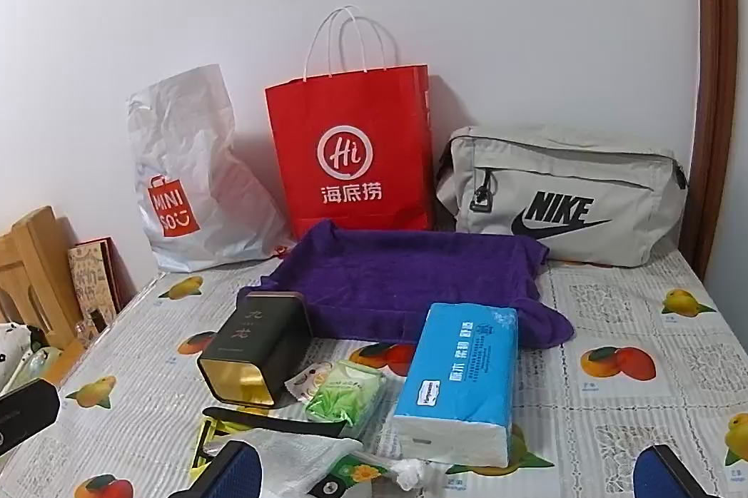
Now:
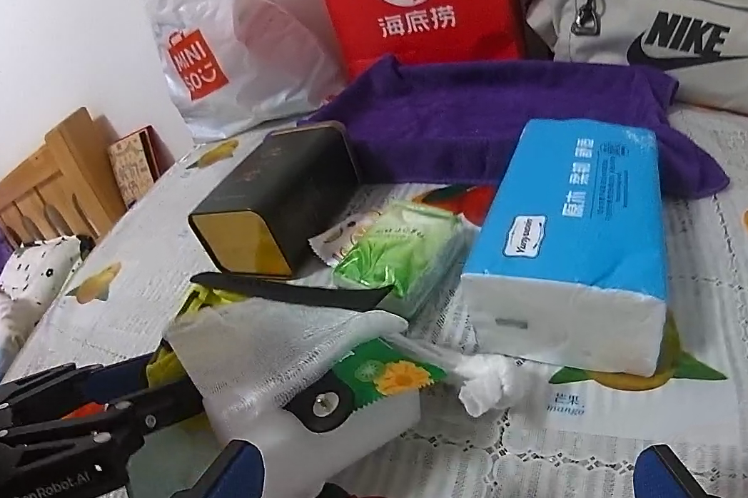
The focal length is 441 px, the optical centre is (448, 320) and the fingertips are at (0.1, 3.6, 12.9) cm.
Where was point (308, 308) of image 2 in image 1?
[296, 435]
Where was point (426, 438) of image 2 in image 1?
out of view
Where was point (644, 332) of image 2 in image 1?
[495, 443]
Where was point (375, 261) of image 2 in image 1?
[333, 404]
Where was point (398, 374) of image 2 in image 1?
[362, 471]
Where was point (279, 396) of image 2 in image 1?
[301, 482]
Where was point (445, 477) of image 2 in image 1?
out of view
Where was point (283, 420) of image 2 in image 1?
[307, 497]
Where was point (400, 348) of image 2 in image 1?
[360, 458]
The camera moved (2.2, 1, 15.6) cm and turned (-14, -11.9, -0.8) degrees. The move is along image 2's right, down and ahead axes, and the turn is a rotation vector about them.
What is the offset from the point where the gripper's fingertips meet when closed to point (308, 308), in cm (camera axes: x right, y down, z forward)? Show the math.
In image 1: (296, 435)
Lens distortion: too large to triangulate
Depth by eye ≈ 19.4 cm
Right of the camera ≈ -6.4 cm
Down from the camera ≈ -0.5 cm
Offset = (right, down, depth) - fingertips = (-6.4, -0.5, 19.4) - (0.1, 3.6, 12.9) = (-6.5, -4.1, 6.5) cm
Between the fingers? no
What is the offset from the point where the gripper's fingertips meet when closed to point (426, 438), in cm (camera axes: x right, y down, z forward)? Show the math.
In image 1: out of view, so can't triangulate
Depth by eye ≈ 19.6 cm
Right of the camera ≈ -1.0 cm
Down from the camera ≈ 5.4 cm
Offset = (right, down, depth) - fingertips = (-1.0, 5.4, 19.6) - (0.1, 3.6, 12.9) = (-1.1, 1.8, 6.7) cm
Between the fingers? no
